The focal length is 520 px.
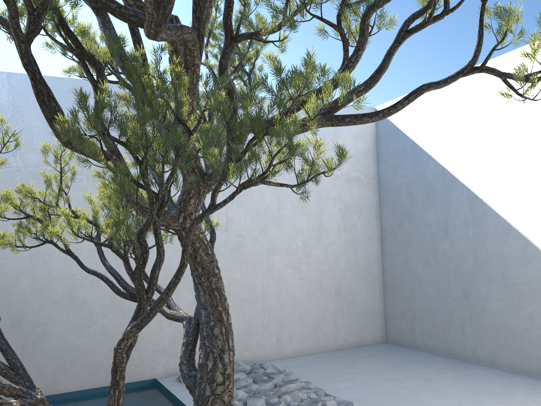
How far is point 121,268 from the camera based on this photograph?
15.4 feet

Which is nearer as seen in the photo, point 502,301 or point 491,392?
point 491,392

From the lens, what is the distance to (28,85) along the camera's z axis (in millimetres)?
4502

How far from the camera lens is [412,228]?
218 inches

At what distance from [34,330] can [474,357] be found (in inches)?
156

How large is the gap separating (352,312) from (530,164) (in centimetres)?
246

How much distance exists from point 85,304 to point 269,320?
6.02 feet

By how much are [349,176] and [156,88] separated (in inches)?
182

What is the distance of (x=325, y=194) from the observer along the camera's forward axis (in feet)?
18.8

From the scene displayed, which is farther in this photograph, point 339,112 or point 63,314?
point 339,112

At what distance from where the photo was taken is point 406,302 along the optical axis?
5.60 m

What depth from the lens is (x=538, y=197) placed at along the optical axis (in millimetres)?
4202

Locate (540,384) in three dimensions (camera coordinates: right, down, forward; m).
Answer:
(2.14, 1.43, 3.96)

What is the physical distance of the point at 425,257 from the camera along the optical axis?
535 centimetres

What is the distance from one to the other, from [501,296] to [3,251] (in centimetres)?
429

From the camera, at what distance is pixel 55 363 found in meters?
4.37

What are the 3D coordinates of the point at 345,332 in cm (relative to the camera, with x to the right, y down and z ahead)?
(84, 146, 568)

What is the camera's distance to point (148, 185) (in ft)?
4.44

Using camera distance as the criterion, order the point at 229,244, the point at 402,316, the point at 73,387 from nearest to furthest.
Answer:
1. the point at 73,387
2. the point at 229,244
3. the point at 402,316

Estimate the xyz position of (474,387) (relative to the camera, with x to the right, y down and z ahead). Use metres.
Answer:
(1.61, 1.46, 3.97)

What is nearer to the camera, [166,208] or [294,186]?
[294,186]

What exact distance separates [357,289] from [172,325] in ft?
7.12

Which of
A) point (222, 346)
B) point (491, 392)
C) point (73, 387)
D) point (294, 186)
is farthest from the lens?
point (73, 387)
